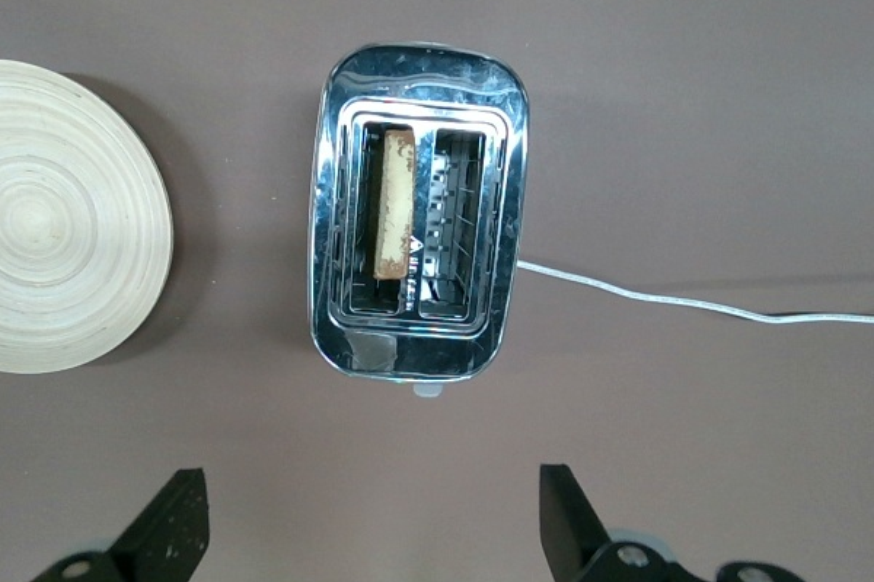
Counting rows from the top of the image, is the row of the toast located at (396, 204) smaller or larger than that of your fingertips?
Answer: The row number is smaller for the toast located at (396, 204).
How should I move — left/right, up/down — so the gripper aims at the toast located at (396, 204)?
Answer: Move the gripper 0.3 cm right and 7.9 cm up.
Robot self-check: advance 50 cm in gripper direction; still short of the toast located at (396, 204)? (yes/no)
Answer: No.
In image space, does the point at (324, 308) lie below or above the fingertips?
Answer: The point at (324, 308) appears above the fingertips in the picture.
